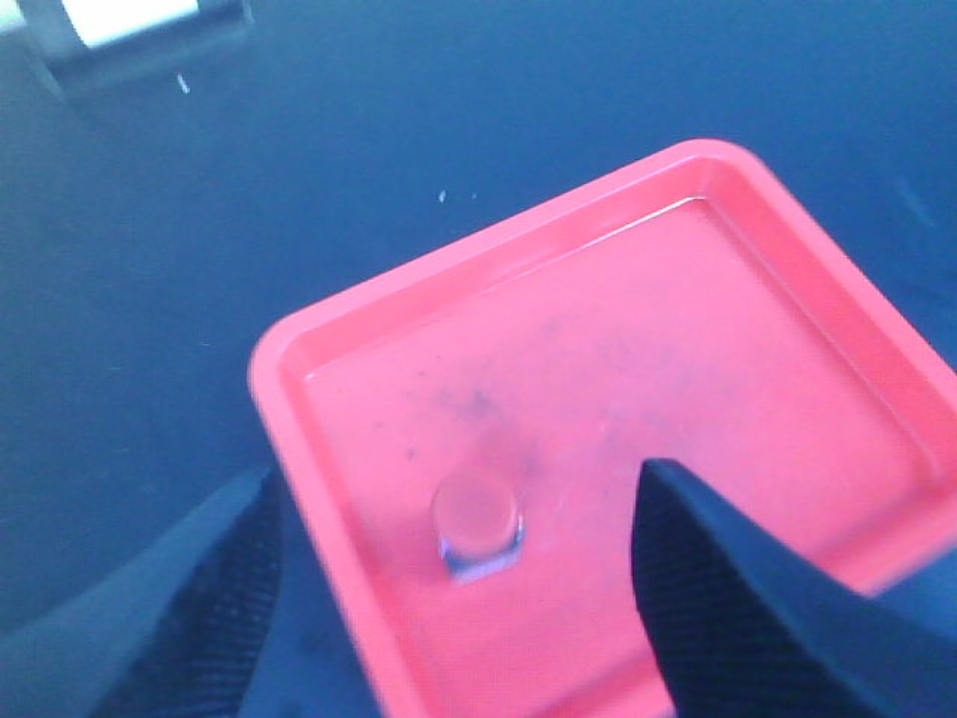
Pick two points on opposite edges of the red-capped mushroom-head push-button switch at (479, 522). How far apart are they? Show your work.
Actual span ~ 3.8 cm
Opposite edges: (436, 531), (521, 514)
Span in pixels = sqrt((521 - 436)**2 + (531 - 514)**2) = 87 px
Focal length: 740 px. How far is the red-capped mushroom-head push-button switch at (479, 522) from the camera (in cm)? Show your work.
Distance from the camera = focal length * actual span / span in pixels = 740 * 3.8 / 87 = 32.3 cm
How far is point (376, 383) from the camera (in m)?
0.44
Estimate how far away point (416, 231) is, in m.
0.49
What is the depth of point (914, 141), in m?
0.51
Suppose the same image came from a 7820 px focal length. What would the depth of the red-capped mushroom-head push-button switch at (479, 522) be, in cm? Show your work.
Distance from the camera = focal length * actual span / span in pixels = 7820 * 3.8 / 87 = 341.6 cm
